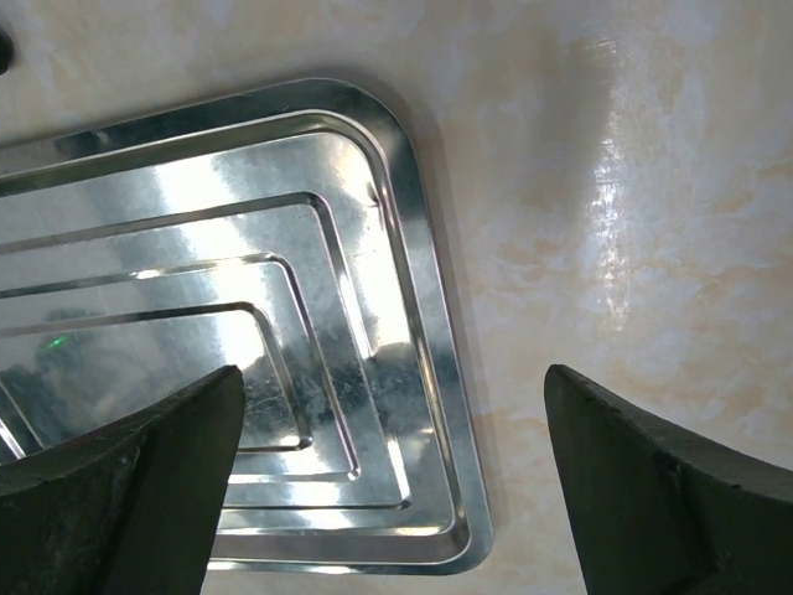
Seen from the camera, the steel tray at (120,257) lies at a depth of 0.24 meters.
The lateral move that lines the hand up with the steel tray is 0.13 meters left.
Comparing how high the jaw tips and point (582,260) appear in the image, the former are lower.
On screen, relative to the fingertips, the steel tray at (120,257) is higher.
